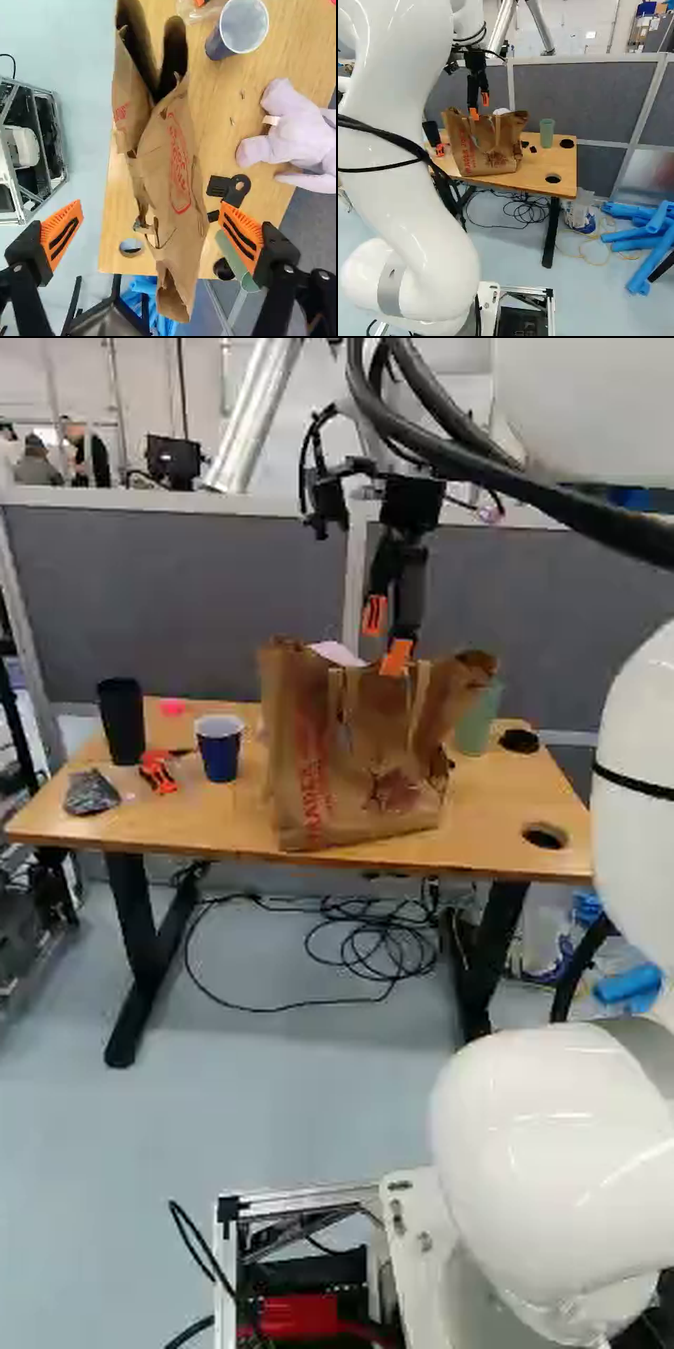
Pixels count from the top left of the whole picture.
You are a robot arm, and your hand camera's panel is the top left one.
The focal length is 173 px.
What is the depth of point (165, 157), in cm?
20.8
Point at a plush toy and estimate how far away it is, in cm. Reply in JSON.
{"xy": [305, 139], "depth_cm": 37.2}
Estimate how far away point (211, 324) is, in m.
0.96
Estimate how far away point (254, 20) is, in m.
0.33
